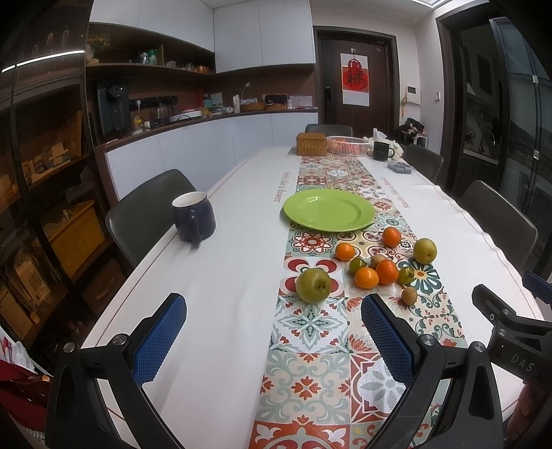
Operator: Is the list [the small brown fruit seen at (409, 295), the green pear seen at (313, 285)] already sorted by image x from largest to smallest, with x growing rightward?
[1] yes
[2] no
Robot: 1
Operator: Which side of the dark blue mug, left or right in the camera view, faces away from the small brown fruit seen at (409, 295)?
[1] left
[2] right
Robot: 1
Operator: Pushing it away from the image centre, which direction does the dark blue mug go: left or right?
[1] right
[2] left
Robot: 2
